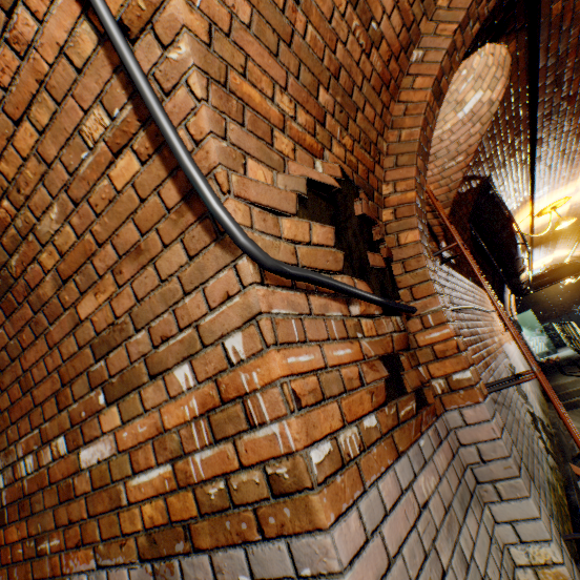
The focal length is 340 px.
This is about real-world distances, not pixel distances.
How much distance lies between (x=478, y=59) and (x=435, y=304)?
3316mm

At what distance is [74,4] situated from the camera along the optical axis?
1042 mm

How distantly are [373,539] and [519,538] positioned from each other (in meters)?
1.26

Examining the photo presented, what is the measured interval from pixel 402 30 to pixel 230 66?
1534 mm

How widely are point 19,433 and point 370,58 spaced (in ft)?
9.21

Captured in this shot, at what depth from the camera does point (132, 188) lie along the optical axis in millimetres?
1198

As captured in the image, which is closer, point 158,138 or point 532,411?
point 158,138

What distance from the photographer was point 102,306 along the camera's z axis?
1.40m

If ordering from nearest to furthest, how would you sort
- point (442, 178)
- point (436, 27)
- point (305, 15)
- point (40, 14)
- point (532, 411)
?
point (40, 14), point (305, 15), point (436, 27), point (442, 178), point (532, 411)

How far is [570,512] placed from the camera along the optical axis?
3478 millimetres

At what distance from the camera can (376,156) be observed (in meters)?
2.12

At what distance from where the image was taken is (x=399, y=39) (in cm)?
200

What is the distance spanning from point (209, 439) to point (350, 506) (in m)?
0.46

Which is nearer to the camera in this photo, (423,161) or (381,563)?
(381,563)

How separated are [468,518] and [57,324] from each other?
2.04 metres

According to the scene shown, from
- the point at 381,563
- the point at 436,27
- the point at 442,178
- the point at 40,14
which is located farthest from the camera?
the point at 442,178

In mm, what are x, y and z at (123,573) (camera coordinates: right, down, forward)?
(-611, 1041, 1320)

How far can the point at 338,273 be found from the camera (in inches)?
56.7

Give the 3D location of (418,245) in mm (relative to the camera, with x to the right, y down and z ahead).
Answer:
(803, -281, 2048)

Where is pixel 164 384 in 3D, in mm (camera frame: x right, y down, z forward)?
(-438, 327, 1217)

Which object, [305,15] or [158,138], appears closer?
[158,138]

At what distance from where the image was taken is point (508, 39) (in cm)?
279

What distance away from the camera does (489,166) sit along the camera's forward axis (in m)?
4.44
